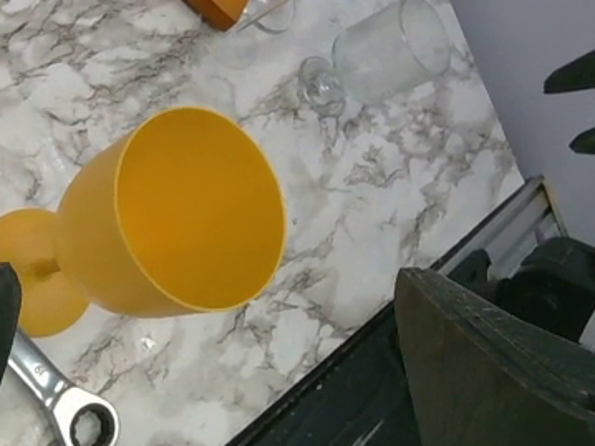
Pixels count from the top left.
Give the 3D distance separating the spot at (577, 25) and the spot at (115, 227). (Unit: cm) 70.2 cm
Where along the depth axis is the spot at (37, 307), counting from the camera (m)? 0.357 m
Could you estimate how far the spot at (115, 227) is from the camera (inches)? 8.8 in
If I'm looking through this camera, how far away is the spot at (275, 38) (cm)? 56.1 cm
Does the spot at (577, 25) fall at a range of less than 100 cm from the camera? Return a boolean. True
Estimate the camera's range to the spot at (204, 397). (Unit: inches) 17.0 in
